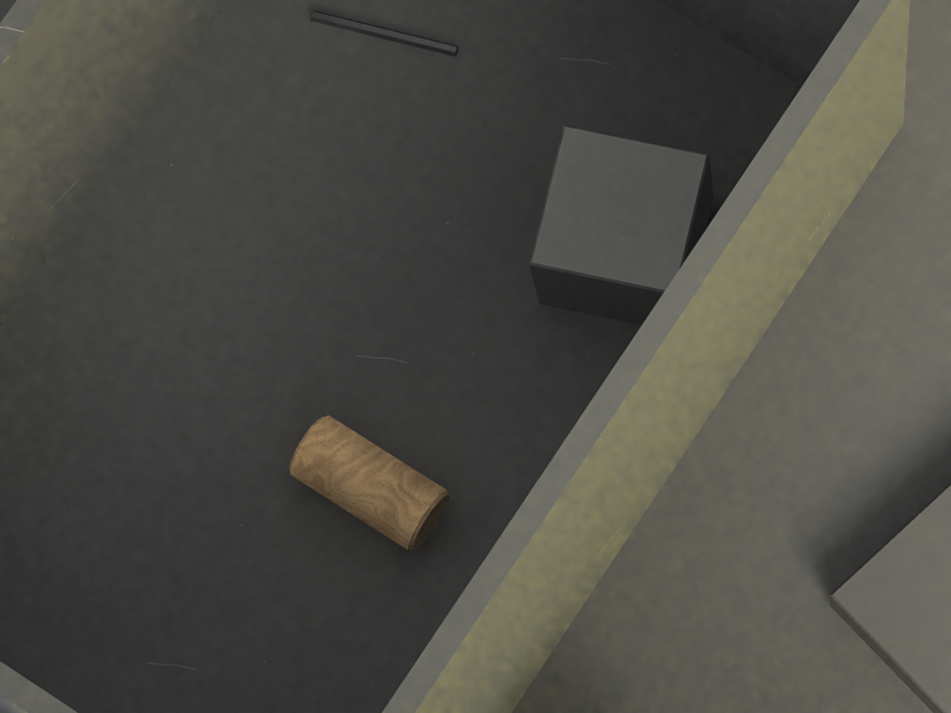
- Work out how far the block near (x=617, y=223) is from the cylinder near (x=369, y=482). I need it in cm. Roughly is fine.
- 13 cm
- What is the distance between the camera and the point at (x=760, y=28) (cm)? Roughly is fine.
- 153 cm
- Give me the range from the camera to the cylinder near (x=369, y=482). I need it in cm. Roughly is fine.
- 151 cm
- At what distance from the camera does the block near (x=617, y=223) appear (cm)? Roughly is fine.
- 150 cm
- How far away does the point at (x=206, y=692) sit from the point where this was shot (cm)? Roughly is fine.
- 153 cm
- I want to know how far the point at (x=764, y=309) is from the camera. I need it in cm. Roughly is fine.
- 152 cm
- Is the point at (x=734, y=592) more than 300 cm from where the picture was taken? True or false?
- false
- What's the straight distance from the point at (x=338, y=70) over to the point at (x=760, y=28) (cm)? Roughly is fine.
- 17 cm
